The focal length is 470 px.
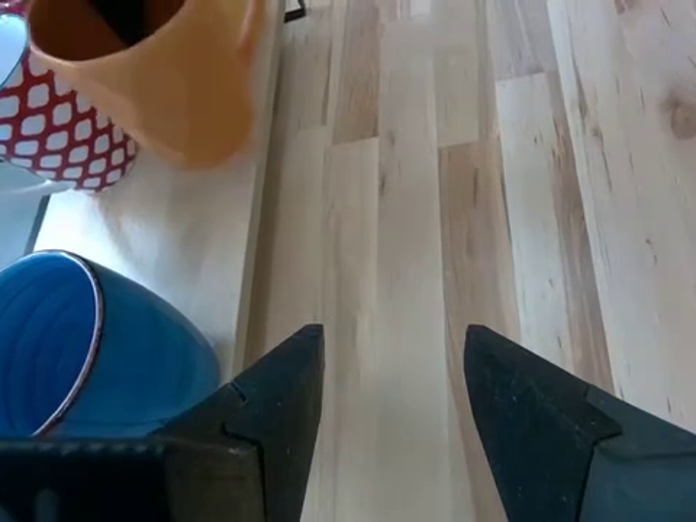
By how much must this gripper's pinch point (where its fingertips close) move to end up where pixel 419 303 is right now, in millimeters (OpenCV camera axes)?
(33, 7, 187)

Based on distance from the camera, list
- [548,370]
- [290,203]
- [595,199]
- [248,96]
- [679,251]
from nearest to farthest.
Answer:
[548,370] → [679,251] → [595,199] → [248,96] → [290,203]

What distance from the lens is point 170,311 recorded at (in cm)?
24.1

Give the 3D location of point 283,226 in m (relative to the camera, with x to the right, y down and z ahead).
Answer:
(-0.048, -0.026, 0.355)

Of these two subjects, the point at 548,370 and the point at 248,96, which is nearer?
the point at 548,370

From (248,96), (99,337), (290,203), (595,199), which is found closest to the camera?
(99,337)

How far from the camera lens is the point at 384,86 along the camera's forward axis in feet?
1.232

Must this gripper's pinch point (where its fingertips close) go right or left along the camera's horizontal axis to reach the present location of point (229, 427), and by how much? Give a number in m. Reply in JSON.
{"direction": "left", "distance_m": 0.028}

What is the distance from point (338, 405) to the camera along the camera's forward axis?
28.8 centimetres

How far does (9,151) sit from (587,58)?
0.391 meters

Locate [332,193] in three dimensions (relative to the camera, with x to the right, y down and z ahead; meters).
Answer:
(-0.011, -0.050, 0.351)

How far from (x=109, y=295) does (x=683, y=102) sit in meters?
0.341

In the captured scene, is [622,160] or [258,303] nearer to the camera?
[622,160]

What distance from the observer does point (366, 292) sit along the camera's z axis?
1.023 feet

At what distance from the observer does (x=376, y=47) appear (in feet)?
1.295

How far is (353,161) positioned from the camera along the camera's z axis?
35.7cm

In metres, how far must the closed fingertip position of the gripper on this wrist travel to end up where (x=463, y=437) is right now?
0.175

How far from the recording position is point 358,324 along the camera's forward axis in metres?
0.305

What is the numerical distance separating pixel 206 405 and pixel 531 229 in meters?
0.263

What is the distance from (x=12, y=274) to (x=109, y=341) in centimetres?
7.1

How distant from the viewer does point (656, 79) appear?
0.982 feet

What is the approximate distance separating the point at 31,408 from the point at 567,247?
0.975 ft

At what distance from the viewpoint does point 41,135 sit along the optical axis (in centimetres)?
30.5

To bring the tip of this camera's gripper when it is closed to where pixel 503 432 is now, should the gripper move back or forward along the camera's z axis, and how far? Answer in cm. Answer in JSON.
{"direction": "back", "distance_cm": 2.4}

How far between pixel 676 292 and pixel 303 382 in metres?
0.253

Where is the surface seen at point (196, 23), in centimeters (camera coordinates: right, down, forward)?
(-8.2, -12.8, 25.5)

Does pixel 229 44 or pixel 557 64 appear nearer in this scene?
pixel 229 44
